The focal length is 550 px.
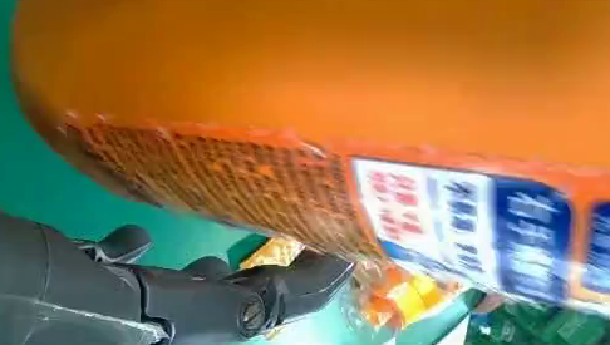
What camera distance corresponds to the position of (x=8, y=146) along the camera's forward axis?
238 millimetres

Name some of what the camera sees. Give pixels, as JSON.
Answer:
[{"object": "bottle", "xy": [437, 9]}]

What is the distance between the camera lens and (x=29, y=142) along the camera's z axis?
0.803 feet

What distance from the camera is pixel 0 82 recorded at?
22.0 cm

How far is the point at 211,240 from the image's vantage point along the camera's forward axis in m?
0.38
